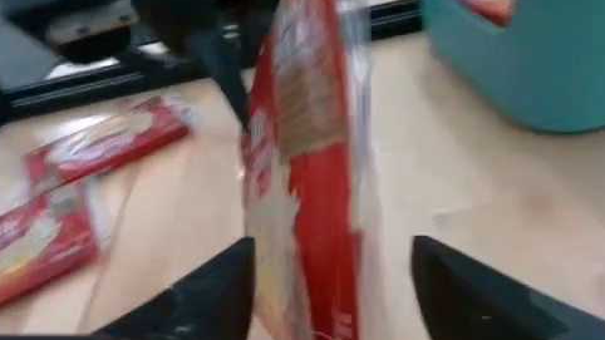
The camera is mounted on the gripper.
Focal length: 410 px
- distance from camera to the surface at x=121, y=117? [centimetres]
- 44.7 centimeters
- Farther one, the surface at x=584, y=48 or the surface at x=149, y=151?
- the surface at x=149, y=151
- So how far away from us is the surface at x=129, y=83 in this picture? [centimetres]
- 51.4 centimeters
